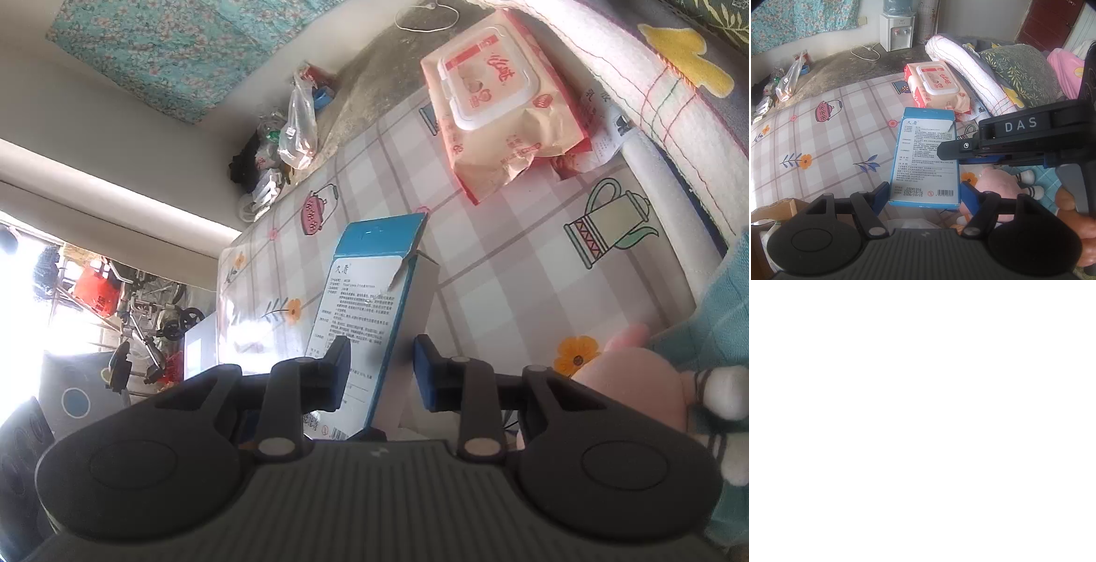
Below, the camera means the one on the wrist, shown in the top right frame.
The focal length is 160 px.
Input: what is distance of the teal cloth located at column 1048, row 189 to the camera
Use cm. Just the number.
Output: 23.3
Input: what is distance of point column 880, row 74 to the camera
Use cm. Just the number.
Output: 110.9
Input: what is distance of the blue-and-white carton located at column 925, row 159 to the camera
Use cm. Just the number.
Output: 15.4
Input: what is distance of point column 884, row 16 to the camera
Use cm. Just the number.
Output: 102.0
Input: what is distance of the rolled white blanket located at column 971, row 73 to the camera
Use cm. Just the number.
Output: 34.0
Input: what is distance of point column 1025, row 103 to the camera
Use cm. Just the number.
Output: 30.7
